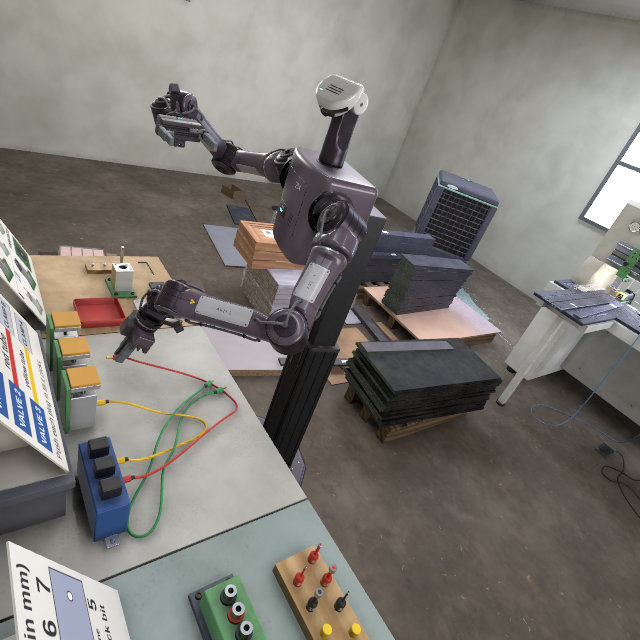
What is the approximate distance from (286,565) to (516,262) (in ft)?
18.629

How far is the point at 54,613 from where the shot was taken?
1.891 feet

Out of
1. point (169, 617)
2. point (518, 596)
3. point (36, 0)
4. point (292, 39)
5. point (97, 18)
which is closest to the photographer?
point (169, 617)

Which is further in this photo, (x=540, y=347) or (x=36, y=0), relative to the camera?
(x=36, y=0)

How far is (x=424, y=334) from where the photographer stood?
357.7 centimetres

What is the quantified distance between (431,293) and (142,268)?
267.1 cm

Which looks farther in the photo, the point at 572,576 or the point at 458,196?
the point at 458,196

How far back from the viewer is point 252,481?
1068mm

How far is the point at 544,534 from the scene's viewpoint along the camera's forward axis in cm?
239.1

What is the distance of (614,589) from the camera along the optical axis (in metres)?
2.233

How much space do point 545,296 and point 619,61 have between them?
356.6 cm

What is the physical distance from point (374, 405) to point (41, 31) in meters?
4.458

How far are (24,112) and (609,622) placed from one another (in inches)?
230.99

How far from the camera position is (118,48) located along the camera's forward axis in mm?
4380

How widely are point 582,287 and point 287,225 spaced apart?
2.950 meters

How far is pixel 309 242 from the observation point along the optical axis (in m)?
1.191

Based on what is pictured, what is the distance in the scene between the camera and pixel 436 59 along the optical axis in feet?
21.300

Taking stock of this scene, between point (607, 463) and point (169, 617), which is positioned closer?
point (169, 617)

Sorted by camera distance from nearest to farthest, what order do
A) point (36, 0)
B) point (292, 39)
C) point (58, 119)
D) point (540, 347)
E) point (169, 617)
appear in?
point (169, 617) < point (540, 347) < point (36, 0) < point (58, 119) < point (292, 39)

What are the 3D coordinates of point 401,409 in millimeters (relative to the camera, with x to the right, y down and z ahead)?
(466, 511, 2523)

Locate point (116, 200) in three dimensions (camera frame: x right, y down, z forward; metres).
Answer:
(-1.923, -1.129, 4.172)

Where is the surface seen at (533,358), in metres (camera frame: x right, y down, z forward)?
(1.492, 0.269, 3.086)

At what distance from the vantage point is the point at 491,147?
5922mm
